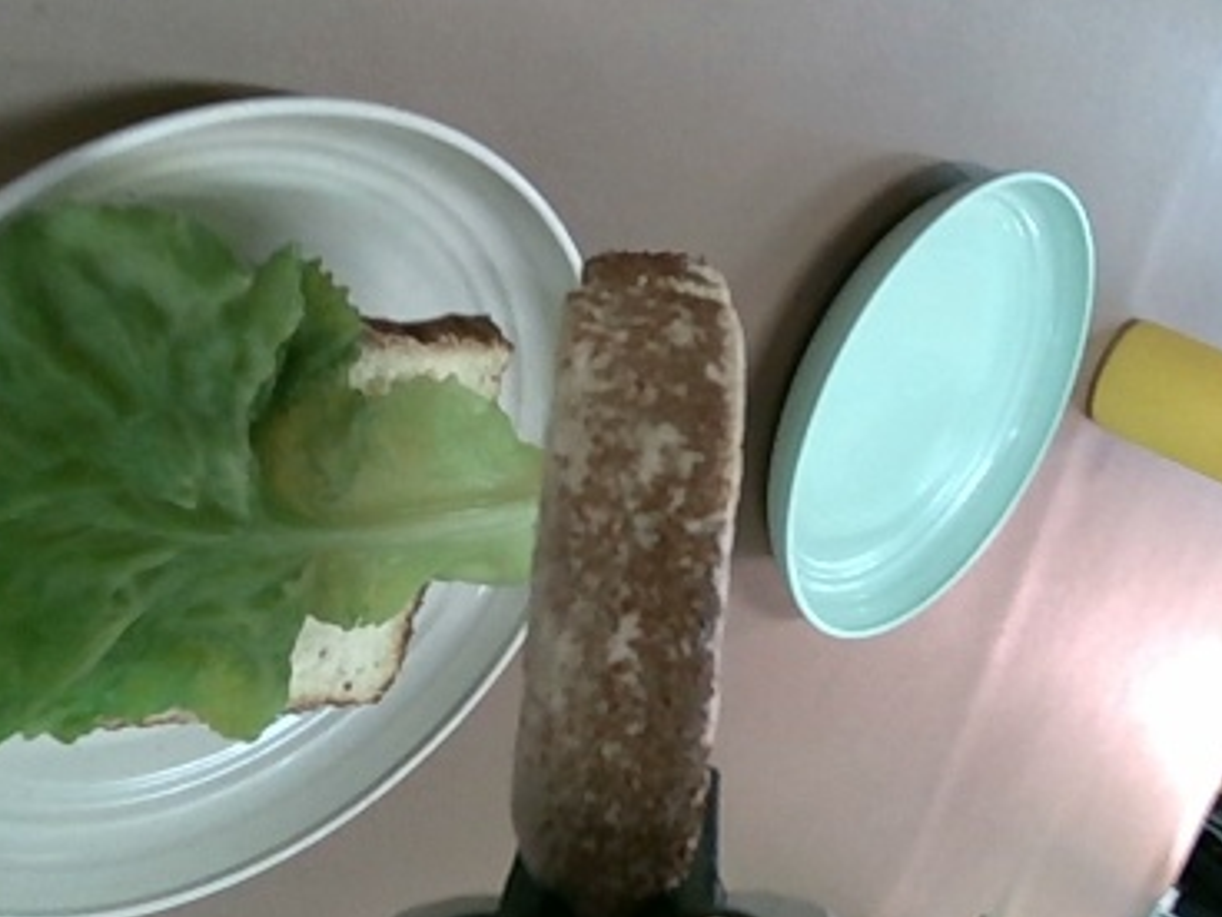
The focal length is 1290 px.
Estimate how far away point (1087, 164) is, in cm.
57.0
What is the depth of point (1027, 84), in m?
0.504
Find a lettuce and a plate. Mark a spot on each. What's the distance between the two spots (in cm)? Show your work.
Lettuce: at (84, 483), depth ≈ 23.9 cm
Plate: at (934, 377), depth ≈ 53.3 cm
Difference in the image plane ≈ 21.0 cm
Depth difference = 53.3 − 23.9 = 29.4 cm
Straight-line distance = √(difference in the image plane² + depth difference²) = √(21.0² + 29.4²) = 36.1 cm
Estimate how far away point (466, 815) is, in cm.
42.3
